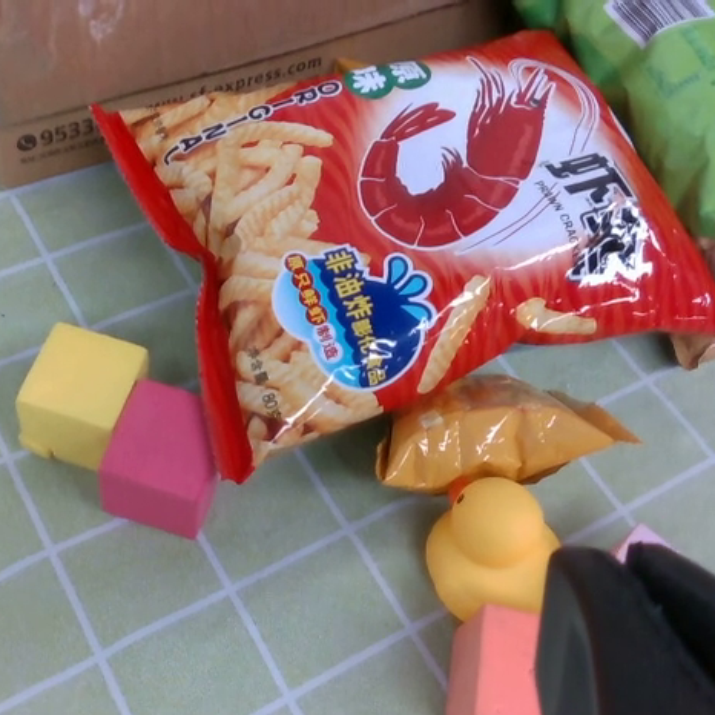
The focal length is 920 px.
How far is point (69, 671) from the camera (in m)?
0.307
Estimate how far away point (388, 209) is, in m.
0.332
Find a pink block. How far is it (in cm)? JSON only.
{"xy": [158, 476], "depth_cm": 30.7}
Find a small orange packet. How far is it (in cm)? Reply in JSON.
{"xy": [490, 425], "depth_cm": 32.5}
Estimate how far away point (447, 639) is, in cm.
32.4
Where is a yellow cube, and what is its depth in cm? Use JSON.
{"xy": [83, 375], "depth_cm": 32.4}
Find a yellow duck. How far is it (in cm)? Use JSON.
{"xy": [493, 543], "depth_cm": 31.1}
